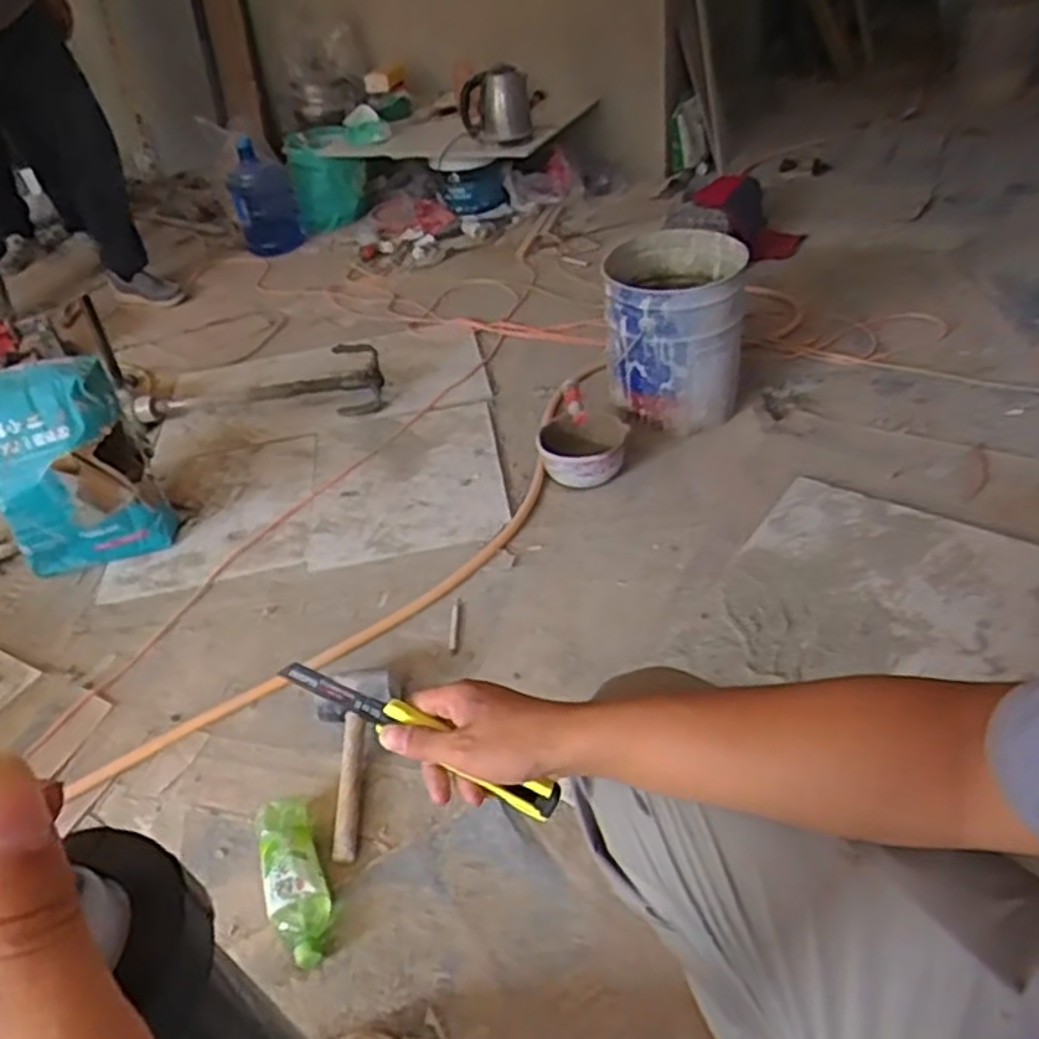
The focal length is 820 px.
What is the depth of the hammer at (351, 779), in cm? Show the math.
Opposite edges: (381, 669), (332, 861)
Physical span across the line of sight ≈ 28.0 cm
Span in the image = sqrt((381 - 332)^2 + (861 - 669)^2) = 198 px
Depth = focal length * physical span / span in the image = 820 * 28.0 / 198 = 116.0 cm
